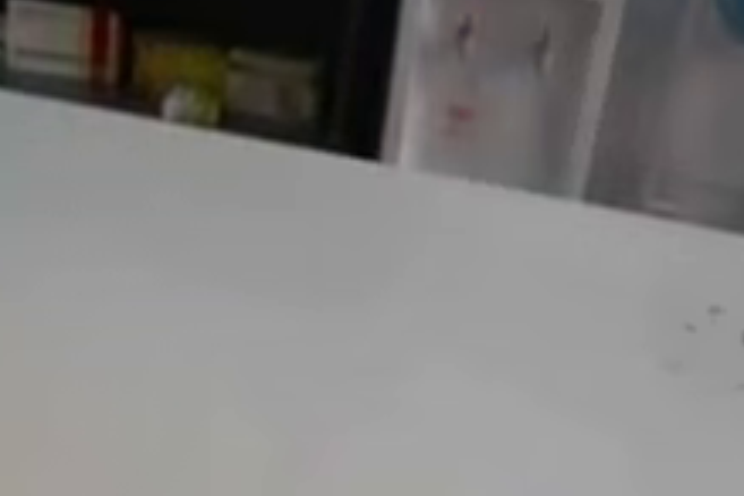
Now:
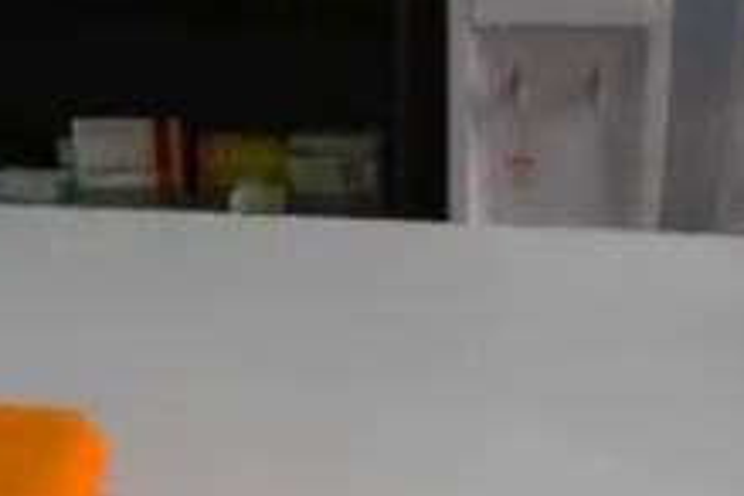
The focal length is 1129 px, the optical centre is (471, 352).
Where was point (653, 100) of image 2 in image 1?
[596, 72]
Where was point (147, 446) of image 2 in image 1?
[86, 340]
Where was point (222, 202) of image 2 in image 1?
[154, 106]
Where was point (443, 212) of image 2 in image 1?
[375, 150]
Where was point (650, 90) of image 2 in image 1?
[594, 61]
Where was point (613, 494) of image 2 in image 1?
[522, 442]
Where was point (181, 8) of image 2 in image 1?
out of view
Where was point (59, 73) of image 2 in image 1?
out of view
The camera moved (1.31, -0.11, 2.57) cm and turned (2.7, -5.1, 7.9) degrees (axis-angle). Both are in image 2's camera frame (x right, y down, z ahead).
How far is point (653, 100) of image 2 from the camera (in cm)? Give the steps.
Same point in image 1: (596, 72)
Lens distortion: small
Without the rotation = (596, 72) rotated by (-2.7, 5.1, -7.9) degrees = (660, 103)
Shift in x = 660 - 653 = 7 px, too small to triangulate
Depth by eye ≈ 150.3 cm
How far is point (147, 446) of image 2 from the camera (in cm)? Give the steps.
Same point in image 1: (86, 340)
Lens distortion: small
Without the rotation = (86, 340) rotated by (-2.7, 5.1, -7.9) degrees = (200, 438)
Shift in x = 200 - 147 = 53 px
Pixels from centre = 200 - 471 = -271 px
Depth = (focal length × move right - pixels from centre × move ahead) / shift = (1129 × 1.31 - (-271) × 2.57) / 53 = (1478.99 - (-696.47)) / 53 = 2175.46 / 53 = 41.0 cm
